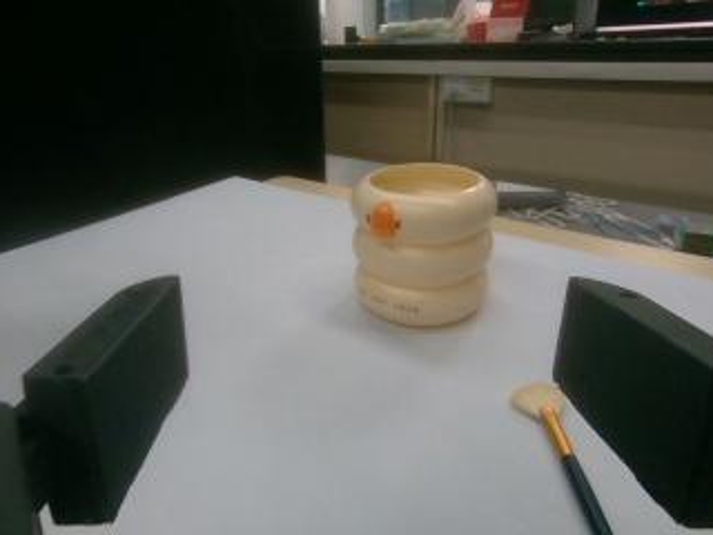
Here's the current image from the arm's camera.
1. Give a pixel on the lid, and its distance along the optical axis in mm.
Not visible
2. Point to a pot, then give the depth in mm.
[424, 241], 322 mm
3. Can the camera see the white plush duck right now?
No
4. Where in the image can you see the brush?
[558, 433]
